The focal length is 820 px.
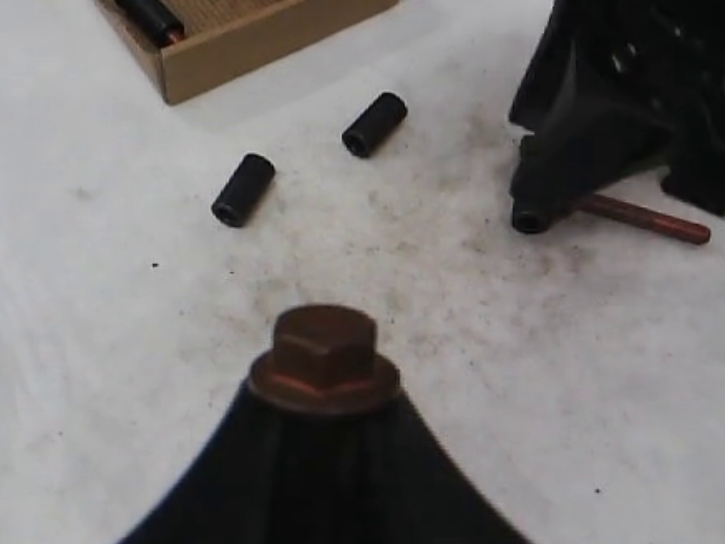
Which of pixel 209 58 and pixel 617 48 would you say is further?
pixel 209 58

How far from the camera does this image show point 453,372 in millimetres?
366

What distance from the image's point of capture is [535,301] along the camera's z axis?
0.39 meters

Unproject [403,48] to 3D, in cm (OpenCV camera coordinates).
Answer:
(2.3, -12.5, 45.3)

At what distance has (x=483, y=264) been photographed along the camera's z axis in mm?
393

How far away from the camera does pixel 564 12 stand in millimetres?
293

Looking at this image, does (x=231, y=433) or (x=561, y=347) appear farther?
(x=561, y=347)

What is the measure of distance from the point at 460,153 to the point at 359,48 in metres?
0.09

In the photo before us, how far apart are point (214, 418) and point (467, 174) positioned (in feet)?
0.57

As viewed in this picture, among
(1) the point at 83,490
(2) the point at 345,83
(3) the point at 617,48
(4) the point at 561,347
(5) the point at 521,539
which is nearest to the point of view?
(5) the point at 521,539

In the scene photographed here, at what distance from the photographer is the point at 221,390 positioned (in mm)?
351

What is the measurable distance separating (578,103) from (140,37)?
0.872 feet

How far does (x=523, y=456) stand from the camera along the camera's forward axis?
352 millimetres

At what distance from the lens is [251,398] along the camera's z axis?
10.7cm

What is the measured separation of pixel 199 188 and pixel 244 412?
1.004 feet

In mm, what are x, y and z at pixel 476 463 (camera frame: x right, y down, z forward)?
(46, 78, 349)

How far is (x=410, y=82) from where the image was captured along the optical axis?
0.44 meters
